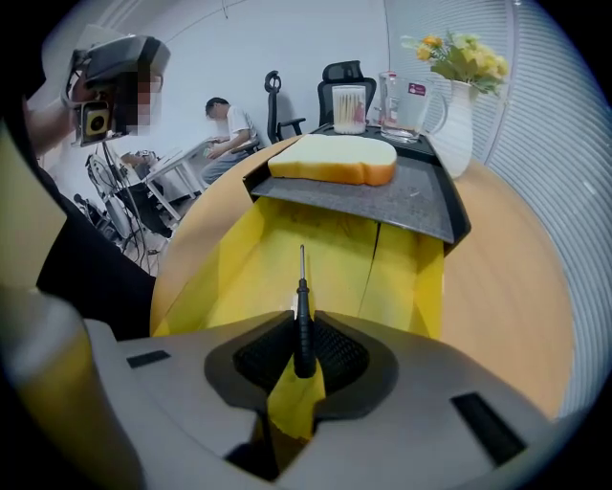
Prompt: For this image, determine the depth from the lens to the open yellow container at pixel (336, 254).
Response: 0.155 m from the camera.

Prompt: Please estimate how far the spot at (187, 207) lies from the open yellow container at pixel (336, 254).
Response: roughly 2.594 m

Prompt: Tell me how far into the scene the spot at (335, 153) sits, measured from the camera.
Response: Close to 0.140 m.

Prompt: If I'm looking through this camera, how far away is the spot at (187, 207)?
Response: Close to 1.844 m.

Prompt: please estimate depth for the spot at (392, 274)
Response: Around 0.131 m.

